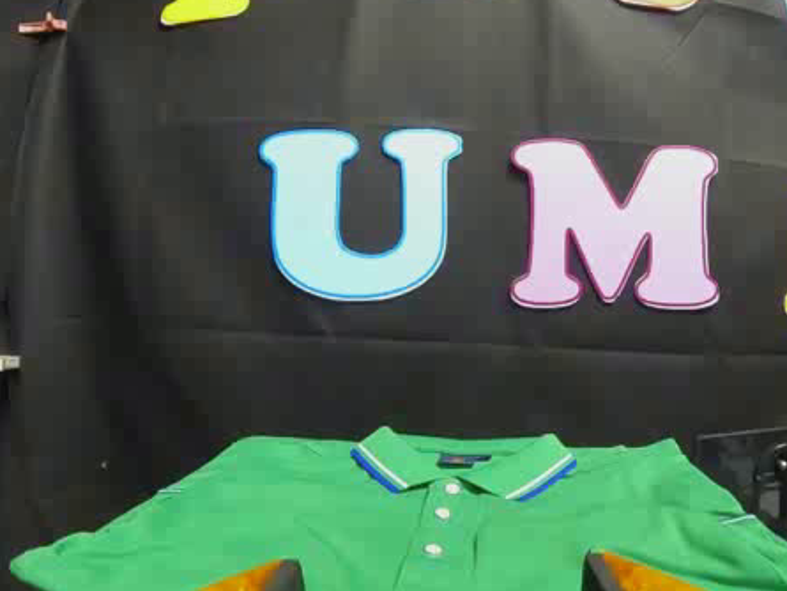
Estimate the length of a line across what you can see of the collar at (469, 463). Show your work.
True size ~ 16.1 cm
Edge pixels: (354, 459), (571, 468)
Size in pixels = sqrt((571 - 354)**2 + (468 - 459)**2) = 217 px
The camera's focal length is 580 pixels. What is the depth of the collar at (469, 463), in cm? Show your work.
Distance = focal length * true size / size in pixels = 580 * 16.1 / 217 = 43.0 cm
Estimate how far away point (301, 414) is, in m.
0.96
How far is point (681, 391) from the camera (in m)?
0.95
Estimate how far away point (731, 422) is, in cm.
94.5
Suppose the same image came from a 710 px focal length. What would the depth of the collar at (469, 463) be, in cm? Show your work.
Distance = focal length * true size / size in pixels = 710 * 16.1 / 217 = 52.7 cm
